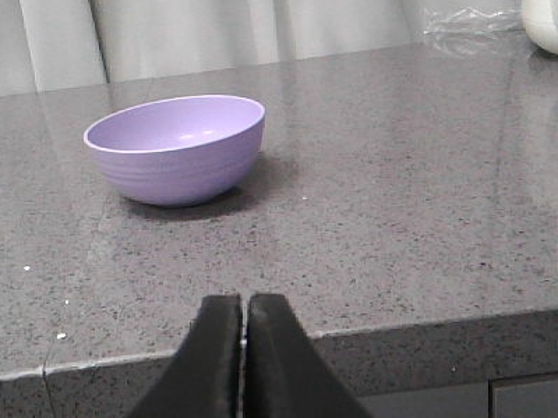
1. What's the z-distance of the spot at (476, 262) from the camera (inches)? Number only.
15.5
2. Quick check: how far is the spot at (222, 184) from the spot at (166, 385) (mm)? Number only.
398
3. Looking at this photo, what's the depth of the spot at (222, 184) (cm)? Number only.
48.3
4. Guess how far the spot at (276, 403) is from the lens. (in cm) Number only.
8.5
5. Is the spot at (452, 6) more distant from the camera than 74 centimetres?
yes
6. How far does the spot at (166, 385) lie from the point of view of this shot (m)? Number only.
0.088
